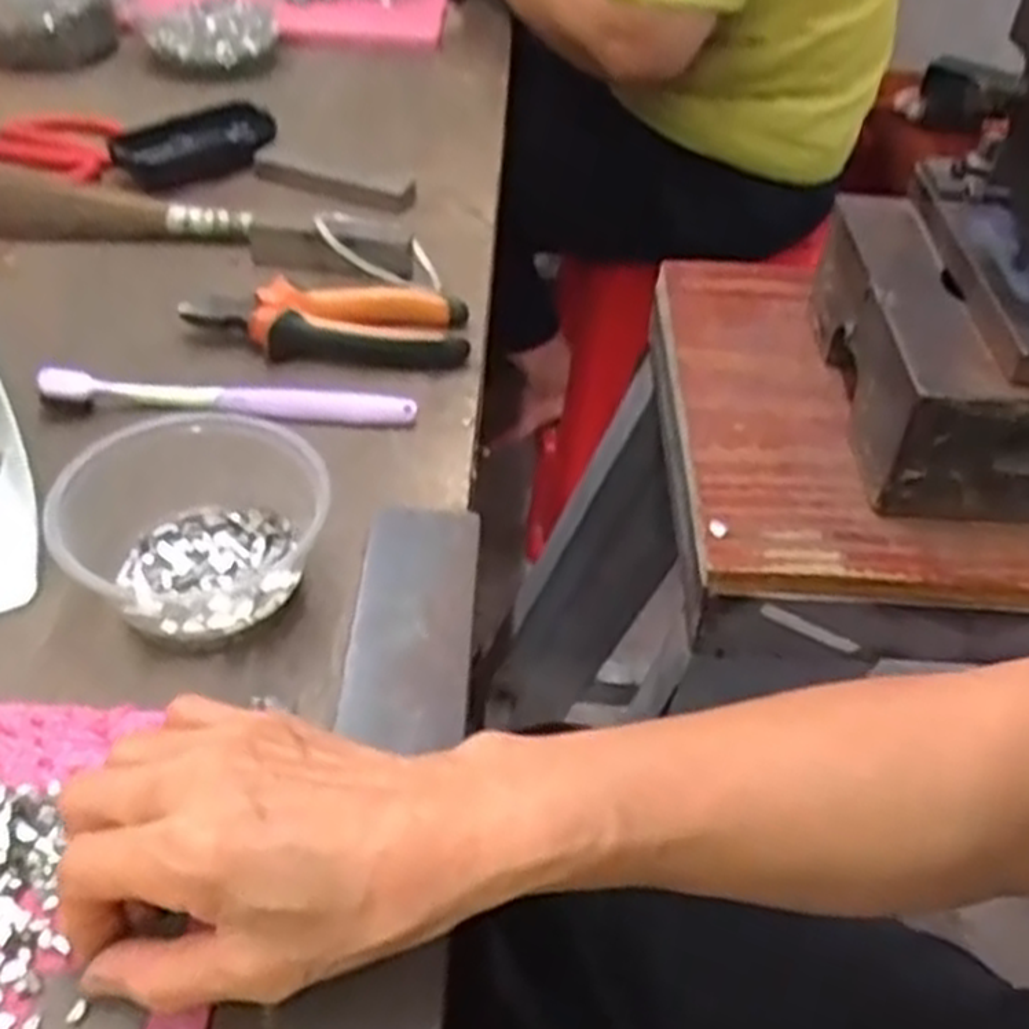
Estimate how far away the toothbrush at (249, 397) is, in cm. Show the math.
Edge pixels: (38, 383), (416, 414)
Actual span parallel to the image plane: about 18.9 cm
Span in pixels = sqrt((416 - 38)^2 + (414 - 383)^2) = 379 px
Focal length: about 1080 px
Depth = focal length * actual span / span in pixels = 1080 * 18.9 / 379 = 53.9 cm
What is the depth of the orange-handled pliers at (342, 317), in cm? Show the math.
Edge pixels: (178, 309), (465, 326)
Actual span parallel to the image plane: about 15.8 cm
Span in pixels = sqrt((465 - 178)^2 + (326 - 309)^2) = 288 px
Depth = focal length * actual span / span in pixels = 1080 * 15.8 / 288 = 59.2 cm
